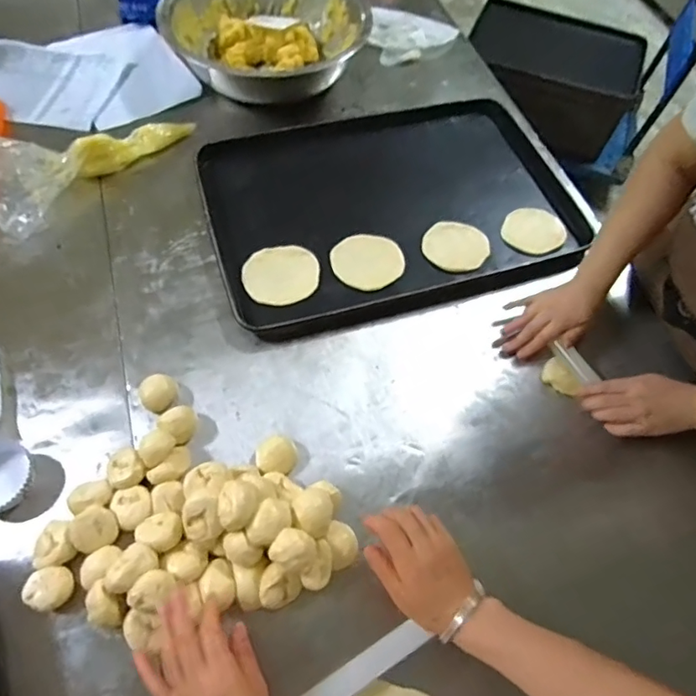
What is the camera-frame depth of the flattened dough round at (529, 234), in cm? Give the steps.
Opposite edges: (500, 232), (567, 232)
True span across the view ≈ 11.1 cm
Span in the image = 567 - 500 = 67 px
Focal length ≈ 520 px
Distance from the camera = focal length × true span / span in the image = 520 × 11.1 / 67 = 86.1 cm
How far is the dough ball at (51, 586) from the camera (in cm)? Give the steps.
Opposite edges: (22, 588), (74, 588)
True span across the view ≈ 5.7 cm
Span in the image = 74 - 22 = 52 px
Distance from the camera = focal length × true span / span in the image = 520 × 5.7 / 52 = 57.0 cm
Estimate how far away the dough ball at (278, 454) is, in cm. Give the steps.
Opposite edges: (254, 454), (298, 454)
True span across the view ≈ 5.5 cm
Span in the image = 298 - 254 = 44 px
Distance from the camera = focal length × true span / span in the image = 520 × 5.5 / 44 = 65.0 cm
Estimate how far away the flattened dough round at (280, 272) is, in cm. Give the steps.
Opposite edges: (241, 275), (320, 275)
True span across the view ≈ 12.1 cm
Span in the image = 320 - 241 = 79 px
Distance from the camera = focal length × true span / span in the image = 520 × 12.1 / 79 = 79.6 cm
